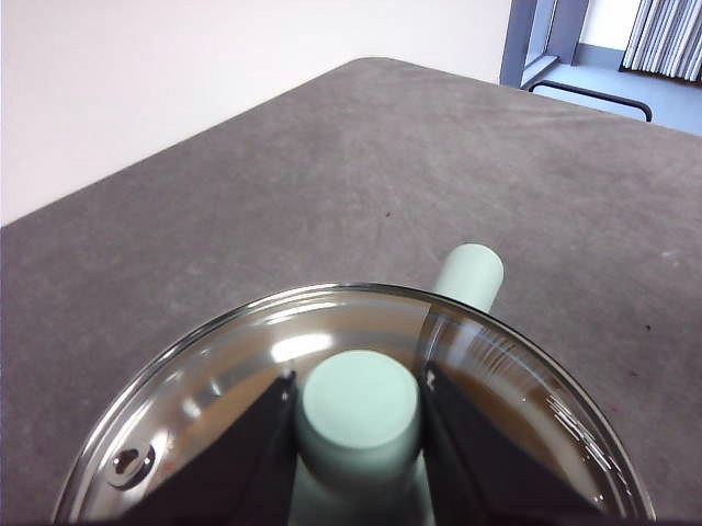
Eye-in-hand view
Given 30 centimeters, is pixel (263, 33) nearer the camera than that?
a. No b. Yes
a
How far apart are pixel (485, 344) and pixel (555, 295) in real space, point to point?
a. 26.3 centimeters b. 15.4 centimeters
a
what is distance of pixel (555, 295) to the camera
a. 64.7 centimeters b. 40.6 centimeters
b
